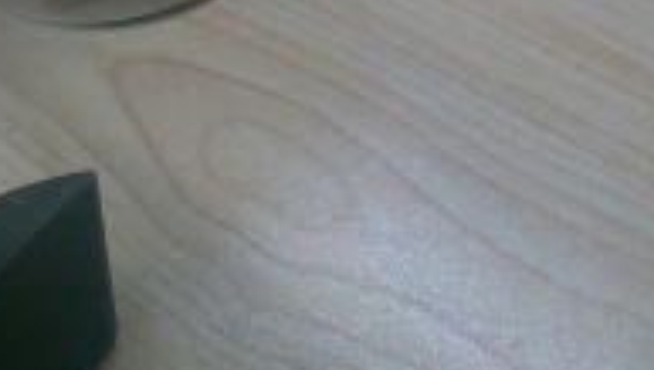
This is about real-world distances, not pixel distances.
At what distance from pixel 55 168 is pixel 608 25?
8.7 cm

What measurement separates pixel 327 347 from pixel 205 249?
0.072 feet

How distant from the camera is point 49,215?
0.074 metres

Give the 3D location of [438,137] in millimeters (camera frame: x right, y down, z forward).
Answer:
(17, -7, 108)

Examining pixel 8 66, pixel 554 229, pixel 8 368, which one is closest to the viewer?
pixel 8 368

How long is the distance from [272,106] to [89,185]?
3.8cm

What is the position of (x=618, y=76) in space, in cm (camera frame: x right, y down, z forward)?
(4.5, -1.7, 10.9)

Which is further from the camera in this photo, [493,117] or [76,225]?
[493,117]

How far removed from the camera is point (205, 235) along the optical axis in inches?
4.14

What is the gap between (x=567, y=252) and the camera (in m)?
0.099

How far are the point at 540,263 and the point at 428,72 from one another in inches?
1.34

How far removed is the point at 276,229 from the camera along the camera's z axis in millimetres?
104

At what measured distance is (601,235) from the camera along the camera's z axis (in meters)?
0.099

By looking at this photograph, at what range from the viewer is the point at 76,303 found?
7.9cm

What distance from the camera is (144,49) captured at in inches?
4.70

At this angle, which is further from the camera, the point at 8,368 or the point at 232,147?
the point at 232,147

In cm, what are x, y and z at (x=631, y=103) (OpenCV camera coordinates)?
(4.6, -1.2, 10.7)

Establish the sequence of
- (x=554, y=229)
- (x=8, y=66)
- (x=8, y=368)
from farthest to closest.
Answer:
(x=8, y=66), (x=554, y=229), (x=8, y=368)

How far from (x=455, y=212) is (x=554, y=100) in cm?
2.4

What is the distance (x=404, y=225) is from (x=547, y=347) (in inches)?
0.98

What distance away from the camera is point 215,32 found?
0.119 meters

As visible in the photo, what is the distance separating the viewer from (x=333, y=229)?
104 millimetres

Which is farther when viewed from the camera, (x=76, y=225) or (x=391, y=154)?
(x=391, y=154)
